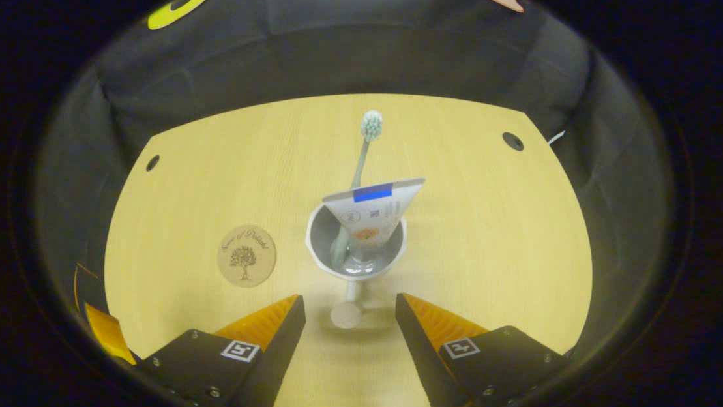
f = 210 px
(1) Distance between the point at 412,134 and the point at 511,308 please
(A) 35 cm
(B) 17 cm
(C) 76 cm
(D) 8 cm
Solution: A
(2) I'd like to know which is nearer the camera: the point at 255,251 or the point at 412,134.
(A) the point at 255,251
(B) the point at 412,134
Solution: A
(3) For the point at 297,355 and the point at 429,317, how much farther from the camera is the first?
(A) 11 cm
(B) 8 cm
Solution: B
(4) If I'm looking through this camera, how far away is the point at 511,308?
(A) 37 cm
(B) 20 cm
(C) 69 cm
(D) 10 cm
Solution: B
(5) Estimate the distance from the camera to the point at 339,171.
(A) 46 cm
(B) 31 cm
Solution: B
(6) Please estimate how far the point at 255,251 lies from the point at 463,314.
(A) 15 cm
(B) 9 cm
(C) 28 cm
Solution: C
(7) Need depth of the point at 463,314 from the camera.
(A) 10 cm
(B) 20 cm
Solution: B
